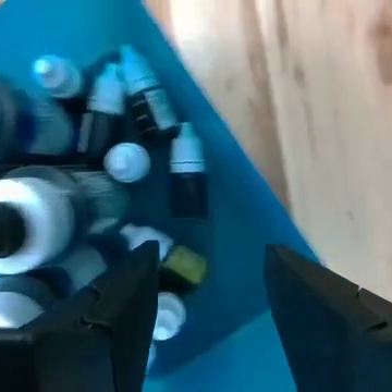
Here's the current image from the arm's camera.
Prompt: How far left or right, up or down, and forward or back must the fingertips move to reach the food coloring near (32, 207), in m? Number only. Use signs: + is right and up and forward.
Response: [-0.059, 0.015, 0.007]

